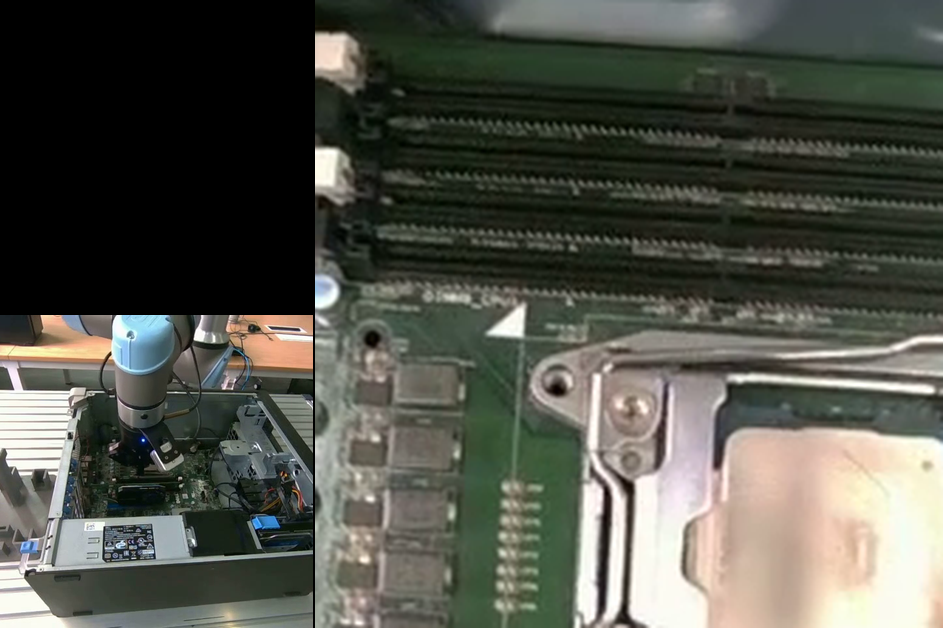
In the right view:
Q1. Quick one: pixel (771, 47) or the pale square cpu seen at (842, 544), which is farther out from the camera?
A1. pixel (771, 47)

Q2. Guess how far the silvery frame cover seen at (630, 544) is from the lens.
A2. 0.181 m

Q3. Estimate the distance between the camera and pixel (879, 556).
A3. 0.180 m

